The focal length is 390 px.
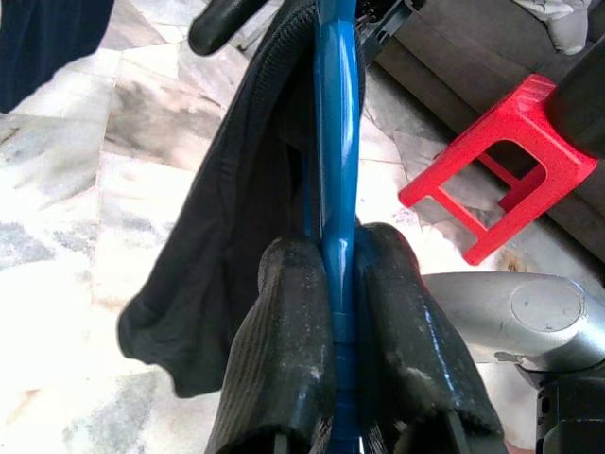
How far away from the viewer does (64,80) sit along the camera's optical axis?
101.5cm

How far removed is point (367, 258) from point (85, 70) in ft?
4.064

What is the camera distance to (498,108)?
954mm

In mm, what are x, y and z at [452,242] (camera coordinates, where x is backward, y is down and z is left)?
(-1171, 42, -452)

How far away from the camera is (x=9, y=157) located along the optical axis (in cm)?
87.3

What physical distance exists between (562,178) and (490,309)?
801 millimetres

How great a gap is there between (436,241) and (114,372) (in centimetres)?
90.2

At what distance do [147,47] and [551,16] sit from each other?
1.219 meters

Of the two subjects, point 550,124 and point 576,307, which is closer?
point 576,307

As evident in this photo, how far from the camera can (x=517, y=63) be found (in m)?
1.138

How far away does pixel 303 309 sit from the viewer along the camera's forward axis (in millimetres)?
64

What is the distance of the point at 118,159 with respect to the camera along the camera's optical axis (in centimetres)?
95.4

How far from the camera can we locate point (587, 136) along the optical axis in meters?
0.898

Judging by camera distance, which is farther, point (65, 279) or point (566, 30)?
point (566, 30)

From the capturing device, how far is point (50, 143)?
918mm

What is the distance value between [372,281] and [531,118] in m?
1.057

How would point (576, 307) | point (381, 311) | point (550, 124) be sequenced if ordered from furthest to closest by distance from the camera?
1. point (550, 124)
2. point (576, 307)
3. point (381, 311)

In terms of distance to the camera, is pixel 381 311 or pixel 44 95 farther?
pixel 44 95

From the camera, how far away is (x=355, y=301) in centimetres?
7.7

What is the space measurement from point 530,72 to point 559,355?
1.102m

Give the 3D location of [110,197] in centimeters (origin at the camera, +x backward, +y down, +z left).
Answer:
(-90.1, -7.5, 46.1)

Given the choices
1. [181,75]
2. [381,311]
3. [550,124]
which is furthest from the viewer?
[181,75]

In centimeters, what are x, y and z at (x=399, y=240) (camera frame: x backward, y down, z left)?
(-8.5, 0.3, -2.1)
